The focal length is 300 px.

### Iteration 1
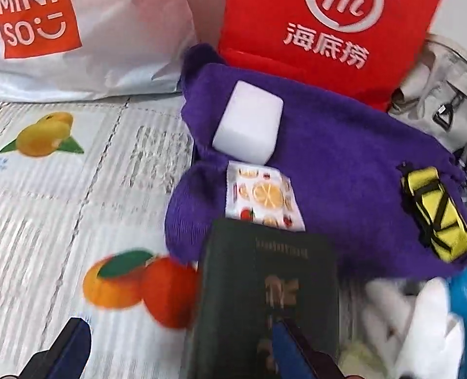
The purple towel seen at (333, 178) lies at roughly 11.5 inches from the camera.
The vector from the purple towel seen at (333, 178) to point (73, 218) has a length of 9.5 inches.
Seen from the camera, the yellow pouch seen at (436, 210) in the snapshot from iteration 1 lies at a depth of 10.9 inches.
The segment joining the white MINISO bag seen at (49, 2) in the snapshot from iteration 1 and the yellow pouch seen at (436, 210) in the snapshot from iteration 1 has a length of 16.0 inches.

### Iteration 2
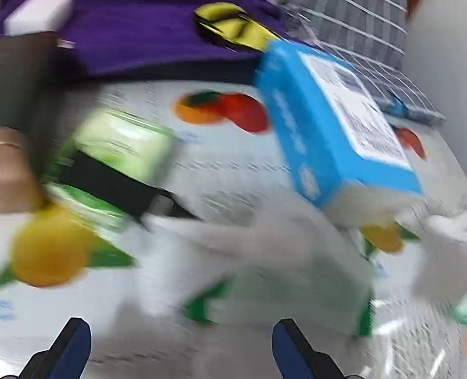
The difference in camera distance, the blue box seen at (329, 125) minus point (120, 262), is 1.4 inches.
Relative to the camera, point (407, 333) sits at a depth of 7.2 inches.
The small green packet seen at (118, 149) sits 6.6 inches from the camera.
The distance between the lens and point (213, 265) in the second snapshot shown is 6.0 inches.
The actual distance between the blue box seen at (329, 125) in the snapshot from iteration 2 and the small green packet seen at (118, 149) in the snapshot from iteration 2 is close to 5.2 inches.
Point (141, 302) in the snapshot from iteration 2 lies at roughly 5.6 inches from the camera.
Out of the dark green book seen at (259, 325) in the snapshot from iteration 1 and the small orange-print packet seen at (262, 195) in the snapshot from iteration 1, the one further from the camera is the small orange-print packet.
